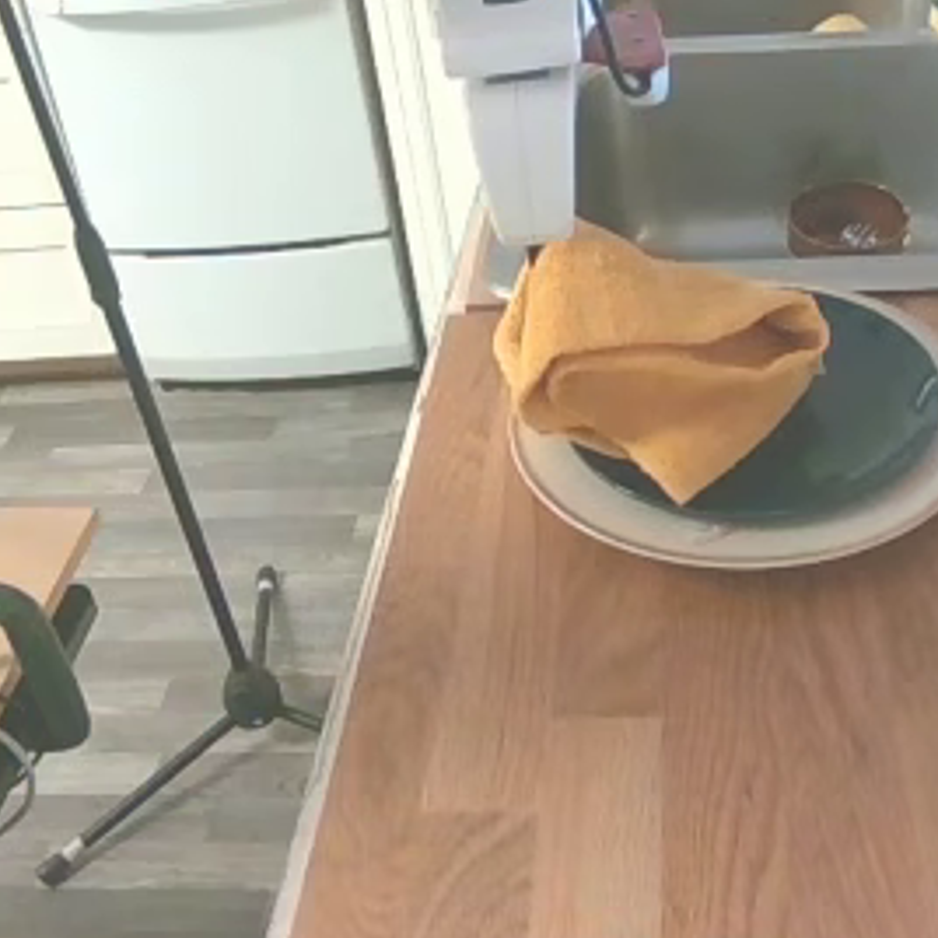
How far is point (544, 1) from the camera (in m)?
0.626
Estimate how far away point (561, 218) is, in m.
0.631
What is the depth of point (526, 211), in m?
0.630
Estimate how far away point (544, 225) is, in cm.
63.3
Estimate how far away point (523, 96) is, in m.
0.617
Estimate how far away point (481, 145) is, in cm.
62.0
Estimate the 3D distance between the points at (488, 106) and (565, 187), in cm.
5.0
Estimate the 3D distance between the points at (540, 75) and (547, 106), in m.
0.017
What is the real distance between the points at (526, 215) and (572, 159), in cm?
3.4
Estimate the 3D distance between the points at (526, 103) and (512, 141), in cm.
1.8
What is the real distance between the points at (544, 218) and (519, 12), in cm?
9.4
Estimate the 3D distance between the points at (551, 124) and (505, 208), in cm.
4.4
